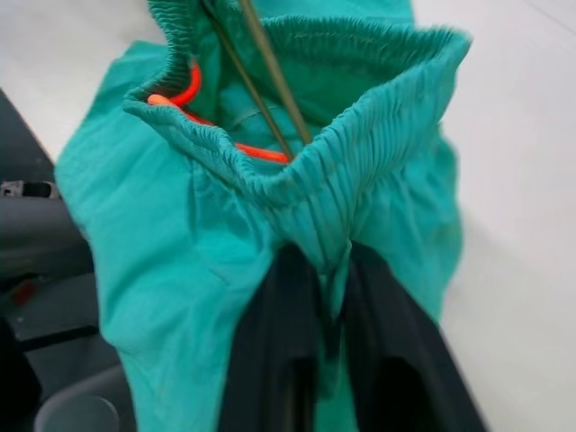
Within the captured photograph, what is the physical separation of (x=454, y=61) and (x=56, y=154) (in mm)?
249

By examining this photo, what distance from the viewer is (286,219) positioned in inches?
3.05

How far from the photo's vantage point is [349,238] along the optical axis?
8.3 cm

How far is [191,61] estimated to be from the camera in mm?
162

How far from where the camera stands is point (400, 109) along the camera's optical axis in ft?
0.29

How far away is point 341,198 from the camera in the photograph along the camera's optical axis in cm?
7.9

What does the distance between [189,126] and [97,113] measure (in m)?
0.16

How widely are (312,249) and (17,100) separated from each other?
0.29 m

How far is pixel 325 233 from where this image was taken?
79 millimetres

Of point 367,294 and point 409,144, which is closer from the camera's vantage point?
point 367,294

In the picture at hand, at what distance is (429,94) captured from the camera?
9.2 centimetres

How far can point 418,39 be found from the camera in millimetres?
106

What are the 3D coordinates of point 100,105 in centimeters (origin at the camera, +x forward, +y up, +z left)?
(23.2, 7.3, 12.0)

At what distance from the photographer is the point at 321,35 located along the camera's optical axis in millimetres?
128

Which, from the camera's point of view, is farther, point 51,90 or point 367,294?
point 51,90

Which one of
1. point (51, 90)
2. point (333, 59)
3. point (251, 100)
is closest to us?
point (333, 59)

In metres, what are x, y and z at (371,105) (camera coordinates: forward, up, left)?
(0.081, 0.025, -0.020)

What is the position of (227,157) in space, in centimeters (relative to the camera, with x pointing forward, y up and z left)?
(9.0, 1.5, 1.4)

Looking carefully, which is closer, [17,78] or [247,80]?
[247,80]

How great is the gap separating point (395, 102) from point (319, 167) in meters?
0.03

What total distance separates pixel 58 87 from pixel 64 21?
2.66 inches

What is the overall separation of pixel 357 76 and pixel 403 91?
4.5 cm

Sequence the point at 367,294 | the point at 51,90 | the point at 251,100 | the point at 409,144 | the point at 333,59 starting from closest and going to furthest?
the point at 367,294
the point at 409,144
the point at 333,59
the point at 251,100
the point at 51,90
